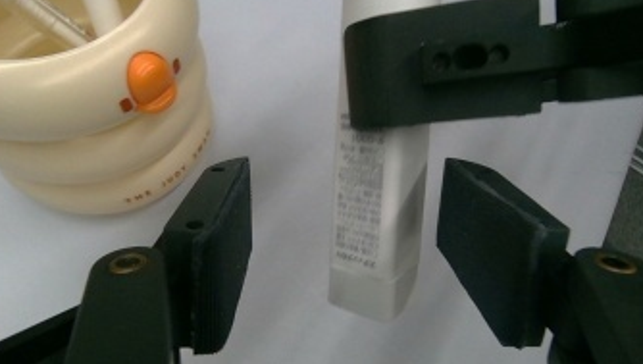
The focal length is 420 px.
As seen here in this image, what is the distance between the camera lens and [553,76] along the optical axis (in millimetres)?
78

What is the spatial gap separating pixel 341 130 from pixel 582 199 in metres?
0.220

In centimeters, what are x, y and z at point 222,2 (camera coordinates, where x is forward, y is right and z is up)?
(27.8, -6.6, 11.9)

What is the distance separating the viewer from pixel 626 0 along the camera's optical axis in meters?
0.061

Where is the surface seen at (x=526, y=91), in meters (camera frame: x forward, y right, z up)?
(0.080, 0.039, 0.017)

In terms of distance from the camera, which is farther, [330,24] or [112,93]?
[330,24]

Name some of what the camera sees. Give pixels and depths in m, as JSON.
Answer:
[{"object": "tube", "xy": [378, 216], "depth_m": 0.103}, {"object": "cream ringed holder", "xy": [56, 79], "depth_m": 0.123}]

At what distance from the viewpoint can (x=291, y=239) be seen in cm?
21.3

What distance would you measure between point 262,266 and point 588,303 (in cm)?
15.7

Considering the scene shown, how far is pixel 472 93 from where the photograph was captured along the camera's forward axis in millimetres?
83

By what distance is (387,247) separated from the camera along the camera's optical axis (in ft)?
0.342

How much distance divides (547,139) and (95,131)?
26.1 cm

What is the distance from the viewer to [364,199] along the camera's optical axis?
10.4cm

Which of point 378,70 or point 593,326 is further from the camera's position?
point 378,70

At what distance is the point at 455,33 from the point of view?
0.080 metres

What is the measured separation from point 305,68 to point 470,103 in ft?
0.636

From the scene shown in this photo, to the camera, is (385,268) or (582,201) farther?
(582,201)

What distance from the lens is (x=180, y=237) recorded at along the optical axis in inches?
2.94
